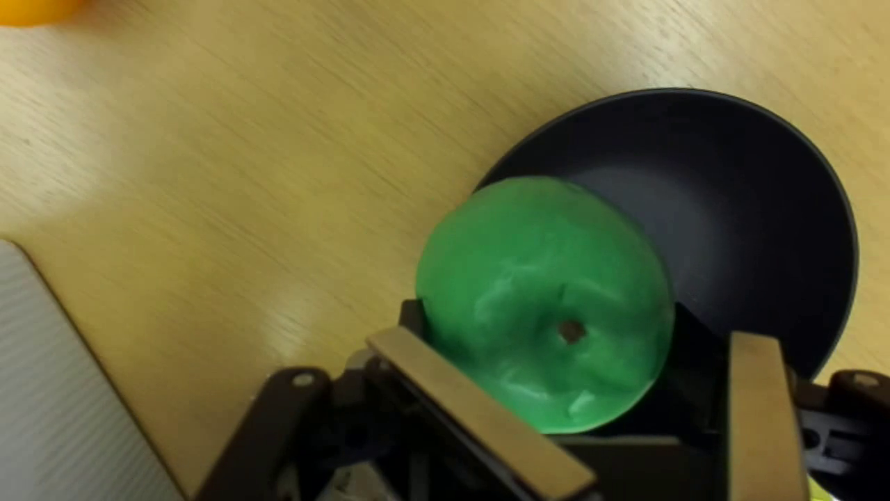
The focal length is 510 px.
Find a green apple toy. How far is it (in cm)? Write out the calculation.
Position in the image: (545, 296)
Opposite edges: (447, 215), (652, 382)
Size in pixels = √((652 - 447)² + (382 - 215)²) = 264 px
True size ≈ 7.1 cm
Depth = focal length · true size / size in pixels = 510 · 7.1 / 264 = 13.7 cm
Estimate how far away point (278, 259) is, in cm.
29.2
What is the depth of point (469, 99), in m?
0.256
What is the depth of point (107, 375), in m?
0.324
